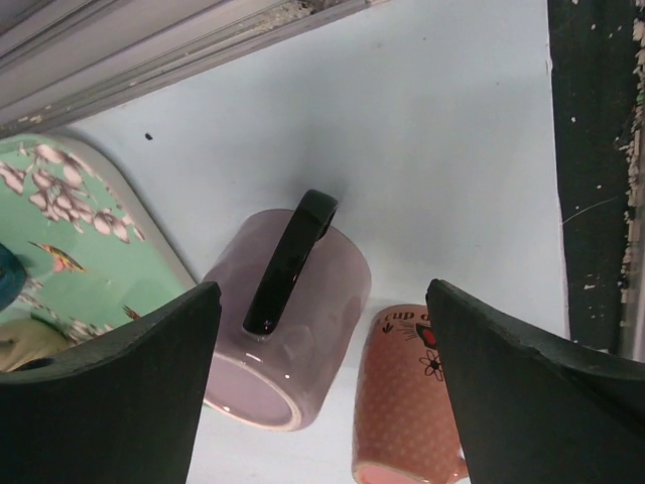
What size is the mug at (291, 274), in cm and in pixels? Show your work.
Real size ≈ 12.2 cm
Edge pixels: (234, 417), (324, 193)
Size in the image = √((324 − 234)² + (417 − 193)²) = 241 px
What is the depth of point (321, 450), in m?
0.43
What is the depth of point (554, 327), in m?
0.20
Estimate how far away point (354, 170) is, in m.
0.18
